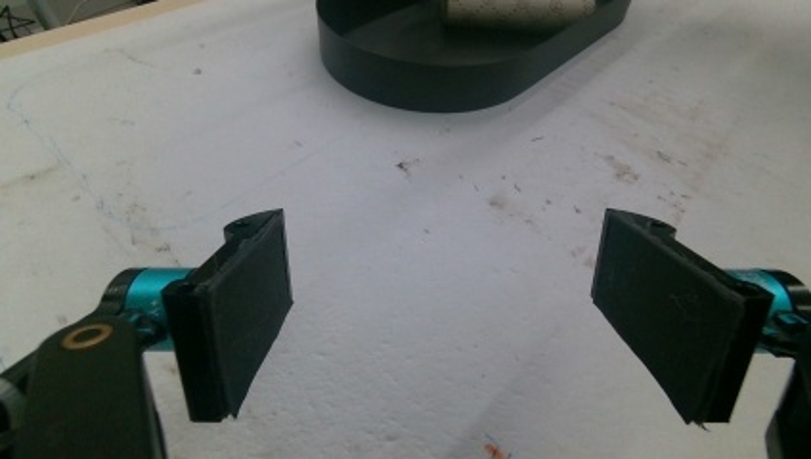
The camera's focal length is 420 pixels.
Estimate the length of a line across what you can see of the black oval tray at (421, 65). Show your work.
Physical span ≈ 17.1 cm
Edges: (322, 56), (572, 56)
Apparent span = 572 - 322 = 250 px
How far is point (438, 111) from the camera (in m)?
0.244
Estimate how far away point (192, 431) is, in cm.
13.1
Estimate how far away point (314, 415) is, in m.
0.136
